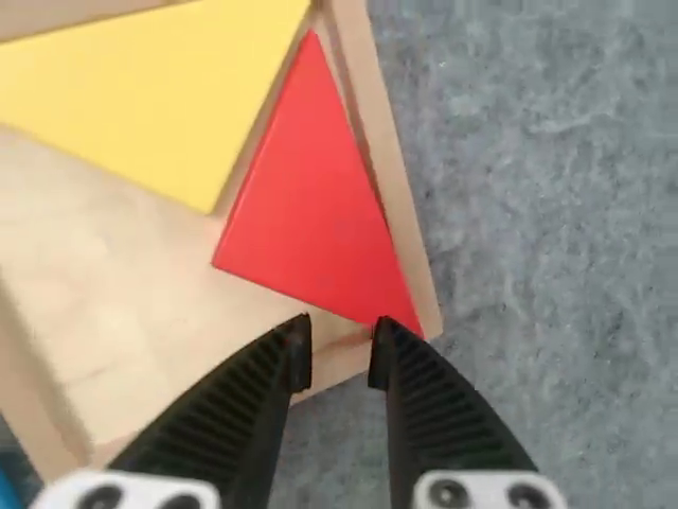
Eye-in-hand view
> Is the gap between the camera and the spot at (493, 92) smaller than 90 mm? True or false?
False.
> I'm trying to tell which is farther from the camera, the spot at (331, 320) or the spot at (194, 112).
spot at (331, 320)
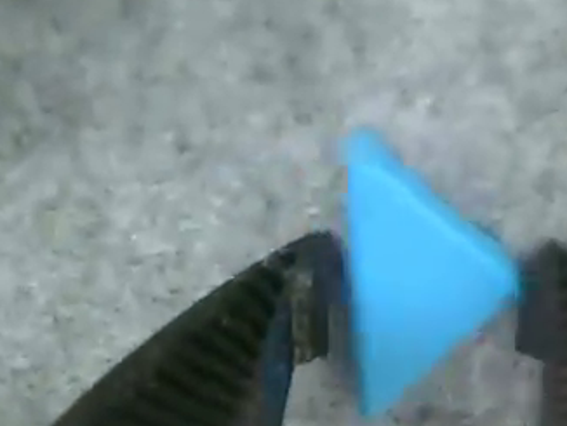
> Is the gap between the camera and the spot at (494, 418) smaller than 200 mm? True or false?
True.
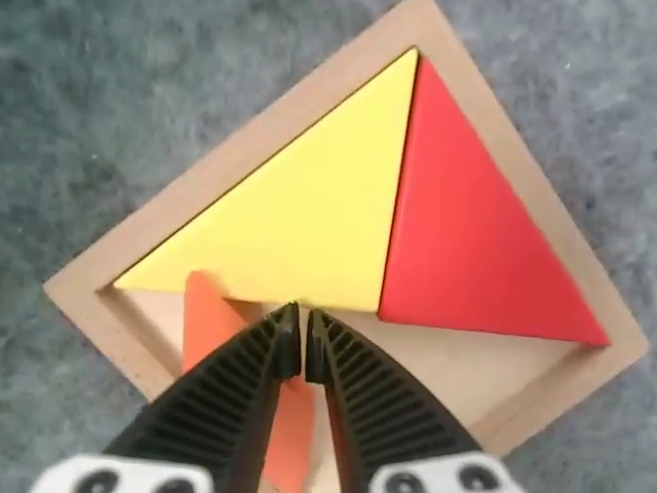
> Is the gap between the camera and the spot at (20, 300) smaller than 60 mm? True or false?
False.
